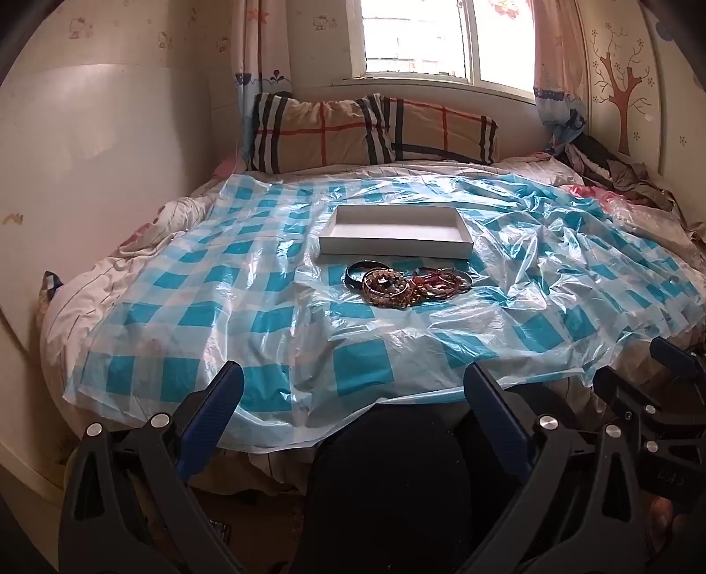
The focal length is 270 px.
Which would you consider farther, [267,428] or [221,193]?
[221,193]

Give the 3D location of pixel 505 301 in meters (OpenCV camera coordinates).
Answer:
(0.229, 0.020, 0.357)

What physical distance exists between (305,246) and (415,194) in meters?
0.451

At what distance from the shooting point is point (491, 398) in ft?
0.270

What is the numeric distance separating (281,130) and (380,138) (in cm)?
43.3

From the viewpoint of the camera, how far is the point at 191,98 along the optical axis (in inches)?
34.98

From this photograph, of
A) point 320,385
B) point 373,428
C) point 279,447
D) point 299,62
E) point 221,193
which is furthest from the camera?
point 299,62

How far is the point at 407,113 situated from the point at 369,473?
1.303m

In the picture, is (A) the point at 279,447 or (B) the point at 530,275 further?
(B) the point at 530,275

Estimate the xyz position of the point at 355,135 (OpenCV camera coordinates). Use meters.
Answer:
(0.021, -0.649, 1.038)

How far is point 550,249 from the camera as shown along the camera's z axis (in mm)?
475

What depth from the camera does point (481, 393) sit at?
0.298ft

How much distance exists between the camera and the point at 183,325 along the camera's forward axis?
12.44 inches

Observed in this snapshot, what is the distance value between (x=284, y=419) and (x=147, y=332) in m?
0.231

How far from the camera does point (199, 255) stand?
1.708ft

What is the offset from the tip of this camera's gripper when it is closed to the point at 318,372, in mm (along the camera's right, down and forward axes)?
(-34, 54, 145)

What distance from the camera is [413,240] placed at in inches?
18.46

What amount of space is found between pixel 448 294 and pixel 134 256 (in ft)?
2.311

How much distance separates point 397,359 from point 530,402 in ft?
0.456

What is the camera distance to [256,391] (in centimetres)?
26.2

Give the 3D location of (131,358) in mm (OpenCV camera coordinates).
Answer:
(-294, 95, 267)

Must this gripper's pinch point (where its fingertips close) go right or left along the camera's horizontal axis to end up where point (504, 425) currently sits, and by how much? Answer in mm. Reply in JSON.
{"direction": "right", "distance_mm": 50}

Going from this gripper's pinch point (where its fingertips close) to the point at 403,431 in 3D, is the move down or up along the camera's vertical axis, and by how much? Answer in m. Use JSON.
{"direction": "down", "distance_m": 0.079}

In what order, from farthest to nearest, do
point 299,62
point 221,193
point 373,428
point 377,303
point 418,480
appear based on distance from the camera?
point 299,62, point 221,193, point 377,303, point 373,428, point 418,480

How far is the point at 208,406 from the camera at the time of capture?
79 millimetres

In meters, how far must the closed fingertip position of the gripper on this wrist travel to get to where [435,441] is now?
0.122

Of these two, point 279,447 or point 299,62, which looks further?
point 299,62
